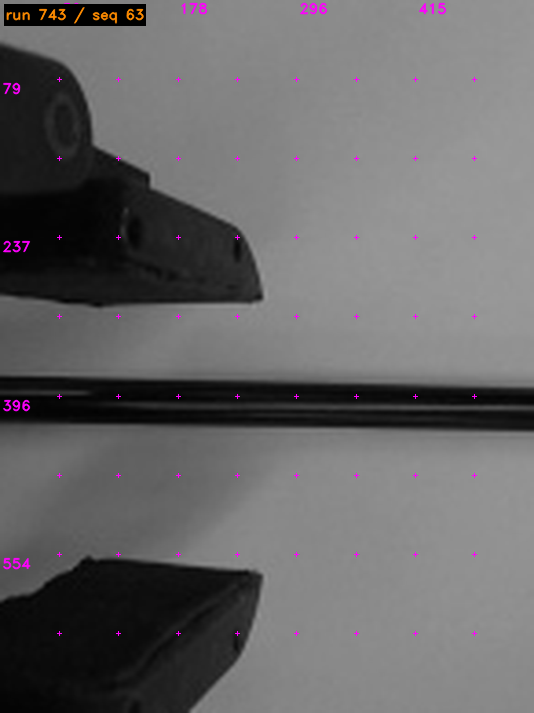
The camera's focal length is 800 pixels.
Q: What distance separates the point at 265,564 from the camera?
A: 12.8 centimeters from the camera.
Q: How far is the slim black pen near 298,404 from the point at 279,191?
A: 3.5 centimeters or so.
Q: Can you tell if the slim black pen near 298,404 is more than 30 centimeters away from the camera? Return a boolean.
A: False
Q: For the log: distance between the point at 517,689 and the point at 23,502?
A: It comes to 8.7 centimeters.
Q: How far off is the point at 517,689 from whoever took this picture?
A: About 13.2 centimeters from the camera.
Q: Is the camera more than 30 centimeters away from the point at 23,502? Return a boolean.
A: False
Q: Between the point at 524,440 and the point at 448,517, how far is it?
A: It's about 1.8 centimeters.
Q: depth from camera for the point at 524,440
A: Roughly 13.4 centimeters.
